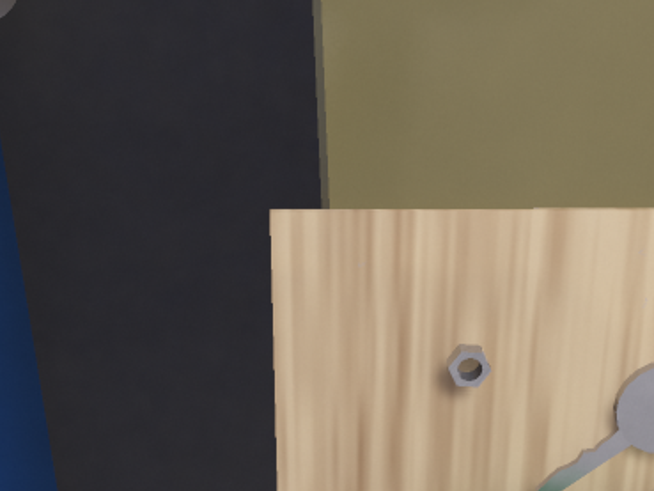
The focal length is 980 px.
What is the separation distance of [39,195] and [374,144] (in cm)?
83.6

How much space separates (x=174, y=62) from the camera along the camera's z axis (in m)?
0.970

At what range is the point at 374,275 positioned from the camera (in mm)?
245

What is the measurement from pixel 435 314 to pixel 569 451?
0.055 m

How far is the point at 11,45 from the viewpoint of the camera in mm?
965

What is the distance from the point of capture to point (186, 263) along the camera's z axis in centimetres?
103.8

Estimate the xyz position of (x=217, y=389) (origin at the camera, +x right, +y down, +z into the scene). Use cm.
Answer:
(-12.2, 15.9, 108.6)

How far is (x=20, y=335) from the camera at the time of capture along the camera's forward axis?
1.025 m

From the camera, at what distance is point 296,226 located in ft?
0.790

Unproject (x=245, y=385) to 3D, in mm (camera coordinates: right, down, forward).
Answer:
(-90, 155, 1084)

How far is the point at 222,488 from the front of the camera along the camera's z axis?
3.699ft

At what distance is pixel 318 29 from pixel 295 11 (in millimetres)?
747

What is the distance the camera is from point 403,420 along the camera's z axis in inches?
10.17
